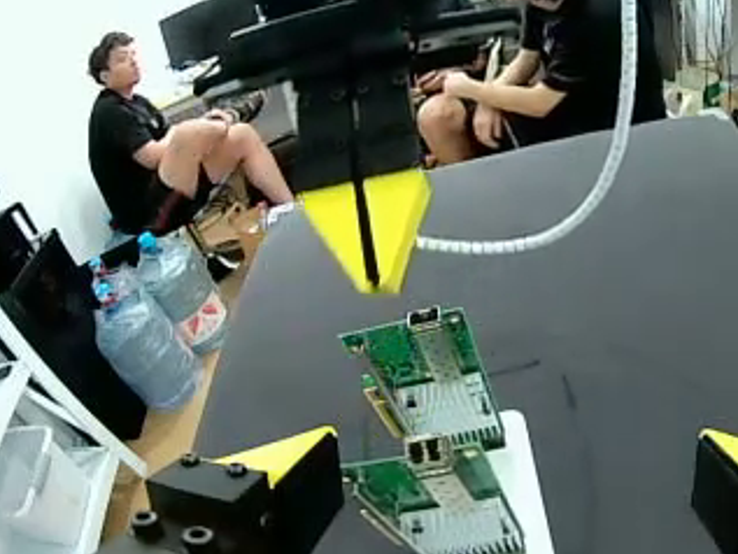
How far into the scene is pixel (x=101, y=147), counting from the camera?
Estimated at 171.5 centimetres.

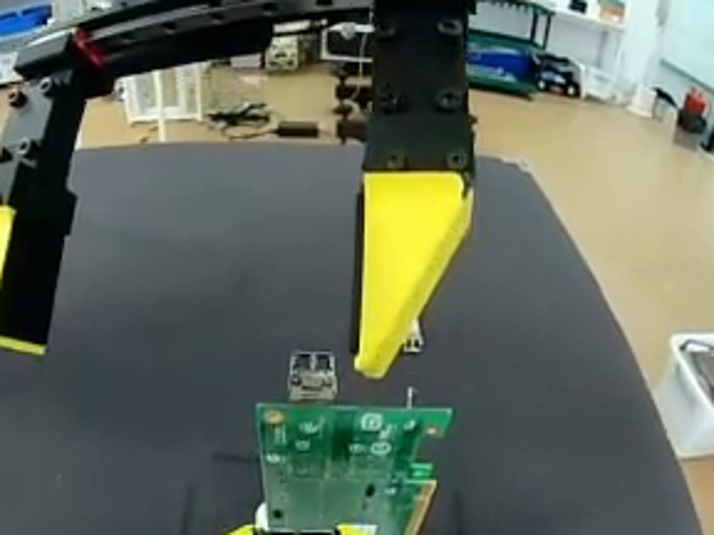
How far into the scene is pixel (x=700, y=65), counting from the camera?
Estimated at 353.5 centimetres.

